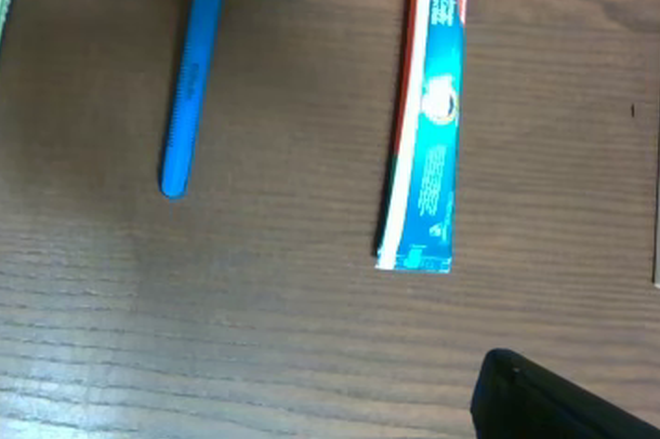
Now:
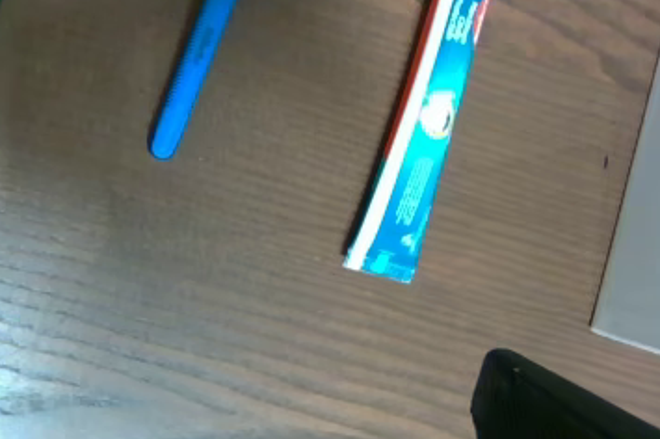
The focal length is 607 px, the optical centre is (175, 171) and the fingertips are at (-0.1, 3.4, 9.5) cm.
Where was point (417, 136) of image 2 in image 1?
[423, 126]
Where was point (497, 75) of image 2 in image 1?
[496, 47]
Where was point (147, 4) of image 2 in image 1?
[133, 52]
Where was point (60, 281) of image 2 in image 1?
[100, 332]
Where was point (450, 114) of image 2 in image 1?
[453, 97]
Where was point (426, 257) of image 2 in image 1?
[461, 243]
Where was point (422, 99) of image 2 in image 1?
[421, 88]
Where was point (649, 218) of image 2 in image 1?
out of view
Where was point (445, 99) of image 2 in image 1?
[444, 83]
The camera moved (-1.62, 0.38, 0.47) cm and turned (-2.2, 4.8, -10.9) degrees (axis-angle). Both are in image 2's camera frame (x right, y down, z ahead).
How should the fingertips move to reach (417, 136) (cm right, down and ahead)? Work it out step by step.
Same point in image 1: (423, 126)
Lens distortion: small
Corrected for the turn = (423, 126) rotated by (2.2, -4.8, 10.9) degrees = (372, 146)
Parallax in x = 372 − 417 = -45 px
Pixels from centre = 372 − 175 = 197 px
Depth = (focal length × move right − pixels from centre × move ahead) ÷ parallax = (607 × (-1.62) − 197 × 0.47) ÷ (-45) = (-983.34 − 92.59) ÷ (-45) = -1075.93 ÷ (-45) = 23.9 cm
Right of the camera = (x − centre x) × depth ÷ focal length = (417 − 175) × 23.9 ÷ 607 = 9.5 cm
Down from the camera = (y − centre y) × depth ÷ focal length = (136 − 171) × 23.9 ÷ 607 = -1.4 cm
Offset = (right, down, depth) − fingertips = (9.5, -1.4, 23.9) − (-0.1, 3.4, 9.5) = (9.6, -4.8, 14.4) cm
Is that point where the fingertips would close? no
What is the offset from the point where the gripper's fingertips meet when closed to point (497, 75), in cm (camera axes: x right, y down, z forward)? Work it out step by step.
Same point in image 1: (496, 47)
Lens distortion: small
Corrected for the turn = (496, 47) rotated by (2.2, -4.8, 10.9) degrees = (455, 85)
Parallax in x = 455 − 497 = -42 px
Pixels from centre = 455 − 175 = 280 px
Depth = (focal length × move right − pixels from centre × move ahead) ÷ parallax = (607 × (-1.62) − 280 × 0.47) ÷ (-42) = (-983.34 − 131.6) ÷ (-42) = -1114.94 ÷ (-42) = 26.5 cm
Right of the camera ≈ 14.2 cm
Down from the camera ≈ -4.3 cm
Offset = (right, down, depth) − fingertips = (14.2, -4.3, 26.5) − (-0.1, 3.4, 9.5) = (14.3, -7.7, 17.0) cm
Is that point where the fingertips would close? no
